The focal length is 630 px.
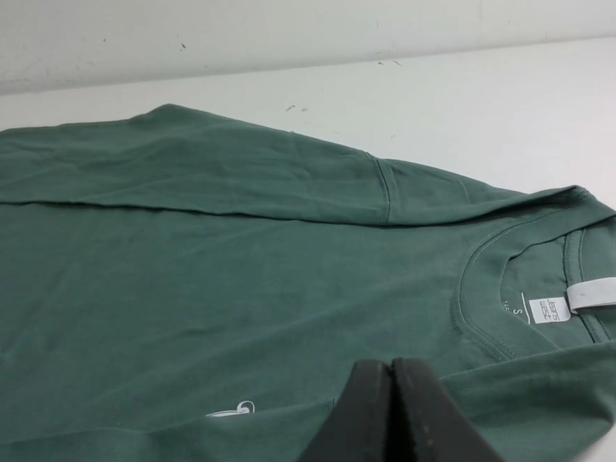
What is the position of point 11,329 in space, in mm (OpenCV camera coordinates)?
(-173, 58, 395)

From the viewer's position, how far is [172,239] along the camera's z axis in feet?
1.509

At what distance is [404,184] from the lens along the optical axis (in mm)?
477

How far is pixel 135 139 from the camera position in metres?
0.602

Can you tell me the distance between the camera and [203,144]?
554 mm

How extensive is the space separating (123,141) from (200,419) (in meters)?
0.360

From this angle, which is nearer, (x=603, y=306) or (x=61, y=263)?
(x=603, y=306)

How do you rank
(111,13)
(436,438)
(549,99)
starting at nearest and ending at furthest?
(436,438), (549,99), (111,13)

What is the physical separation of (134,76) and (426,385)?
0.759m

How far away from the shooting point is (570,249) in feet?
1.251

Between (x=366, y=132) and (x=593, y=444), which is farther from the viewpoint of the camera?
(x=366, y=132)

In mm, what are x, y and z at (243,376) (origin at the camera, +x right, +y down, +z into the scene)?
(-33, 76, 334)

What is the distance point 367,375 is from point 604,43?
72.1cm

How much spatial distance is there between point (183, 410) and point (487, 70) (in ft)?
1.662

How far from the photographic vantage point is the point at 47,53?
0.782 meters

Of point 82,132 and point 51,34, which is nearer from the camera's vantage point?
point 82,132

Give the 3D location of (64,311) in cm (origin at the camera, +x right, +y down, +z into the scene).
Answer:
(-14.6, 4.9, 40.3)

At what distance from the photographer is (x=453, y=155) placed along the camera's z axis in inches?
20.31

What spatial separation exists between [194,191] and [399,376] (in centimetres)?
42.4

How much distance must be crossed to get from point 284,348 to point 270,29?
1.665 feet

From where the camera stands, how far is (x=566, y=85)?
612 mm

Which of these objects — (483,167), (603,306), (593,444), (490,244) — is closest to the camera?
(593,444)

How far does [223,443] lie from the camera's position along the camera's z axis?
296 mm
